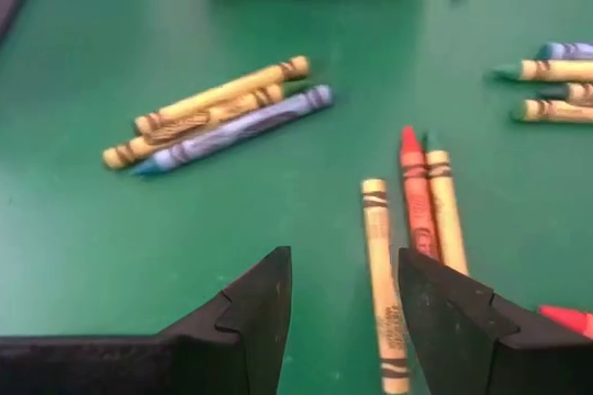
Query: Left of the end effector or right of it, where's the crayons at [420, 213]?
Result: right
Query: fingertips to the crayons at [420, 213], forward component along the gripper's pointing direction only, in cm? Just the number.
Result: 3.1
